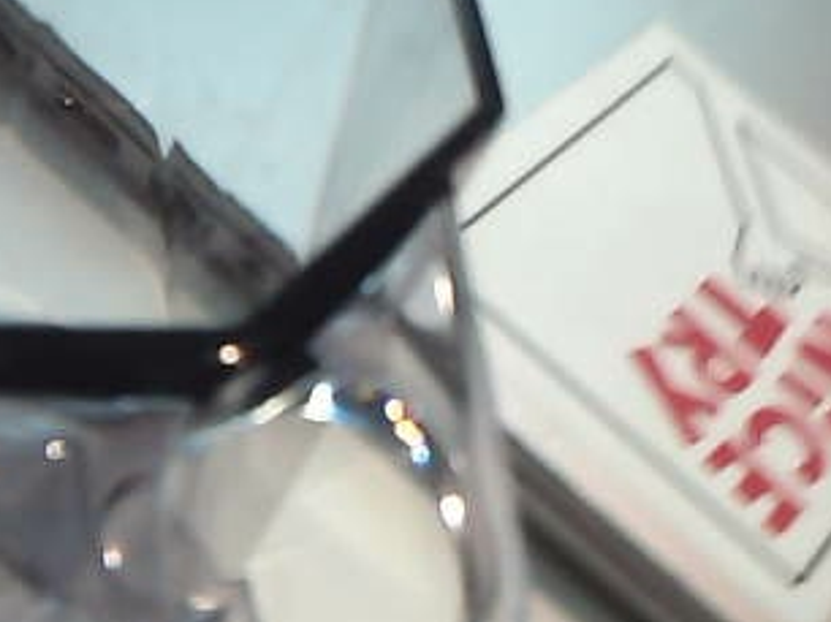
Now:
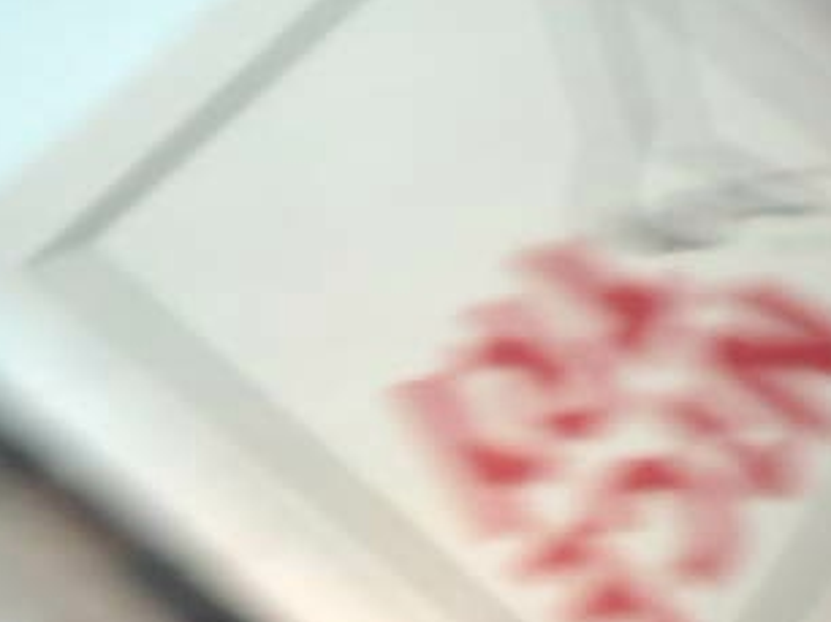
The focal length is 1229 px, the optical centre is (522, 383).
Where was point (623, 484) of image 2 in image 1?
[761, 423]
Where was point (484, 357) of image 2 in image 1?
[676, 340]
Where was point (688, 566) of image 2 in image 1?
[802, 472]
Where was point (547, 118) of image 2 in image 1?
[696, 207]
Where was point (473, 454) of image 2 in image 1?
[674, 395]
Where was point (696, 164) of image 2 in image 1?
[786, 243]
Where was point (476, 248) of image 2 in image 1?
[663, 278]
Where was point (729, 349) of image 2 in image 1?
[814, 351]
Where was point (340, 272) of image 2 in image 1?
[586, 284]
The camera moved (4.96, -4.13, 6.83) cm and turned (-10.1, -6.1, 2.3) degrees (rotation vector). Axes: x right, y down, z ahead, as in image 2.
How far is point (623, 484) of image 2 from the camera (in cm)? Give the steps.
In image 1: (761, 423)
Lens distortion: small
Without the rotation = (761, 423) rotated by (10.1, 6.1, -2.3) degrees = (901, 190)
Parallax in y = 190 - 484 = -294 px
Pixels from centre = 190 - 383 = -193 px
Depth = (focal length * move down - pixels from centre * move ahead) / parallax = (1229 * (-4.13) - (-193) * 6.83) / (-294) = (-5075.77 - (-1318.19)) / (-294) = -3757.58 / (-294) = 12.8 cm
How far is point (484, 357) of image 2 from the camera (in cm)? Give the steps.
In image 1: (676, 340)
Lens distortion: small
Without the rotation = (676, 340) rotated by (10.1, 6.1, -2.3) degrees = (810, 107)
Parallax in x = 810 - 484 = 326 px
Pixels from centre = 810 - 522 = 288 px
Depth = (focal length * move right - pixels from centre * move ahead) / parallax = (1229 * 4.96 - 288 * 6.83) / 326 = (6095.84 - 1967.04) / 326 = 4128.8 / 326 = 12.7 cm
